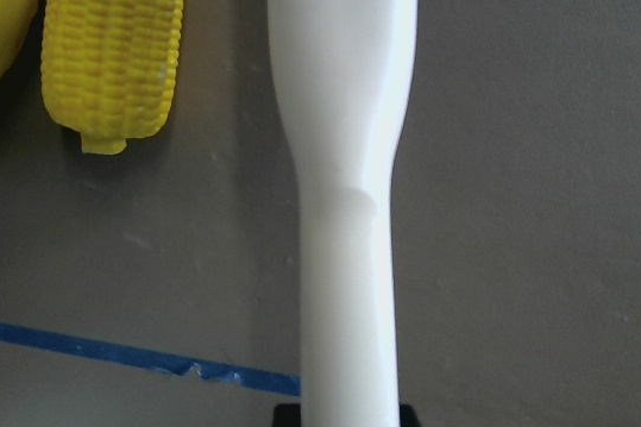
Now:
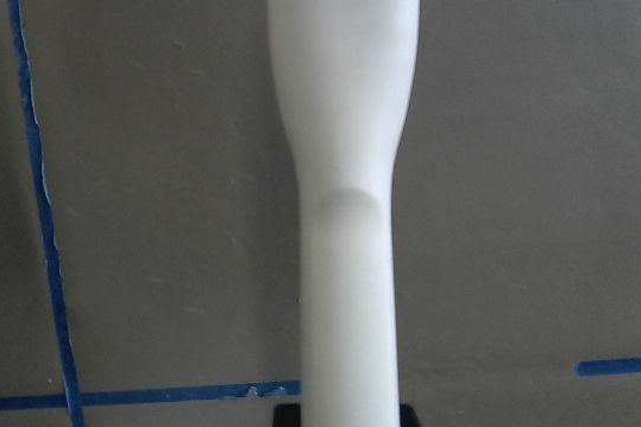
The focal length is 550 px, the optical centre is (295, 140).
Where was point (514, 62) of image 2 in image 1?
out of view
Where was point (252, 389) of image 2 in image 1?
[195, 367]
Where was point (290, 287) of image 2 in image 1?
[280, 240]
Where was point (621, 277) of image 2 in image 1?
out of view
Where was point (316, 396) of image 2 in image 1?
moved
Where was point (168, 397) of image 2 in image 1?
[78, 350]
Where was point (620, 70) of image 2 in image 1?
out of view
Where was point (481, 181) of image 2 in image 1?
[603, 149]
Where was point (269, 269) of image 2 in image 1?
[255, 208]
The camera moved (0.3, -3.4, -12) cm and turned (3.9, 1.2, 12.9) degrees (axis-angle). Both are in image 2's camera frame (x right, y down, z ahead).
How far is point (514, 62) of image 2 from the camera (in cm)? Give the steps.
Match in image 1: out of view, so can't triangulate
Depth by eye ≈ 33.6 cm
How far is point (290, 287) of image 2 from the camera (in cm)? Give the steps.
Match in image 1: (280, 240)
Lens distortion: small
Without the rotation = (280, 240) rotated by (-3.9, -1.2, -12.9) degrees = (296, 281)
Parallax in x = 296 − 290 = 6 px, too small to triangulate
Depth by eye ≈ 36.5 cm
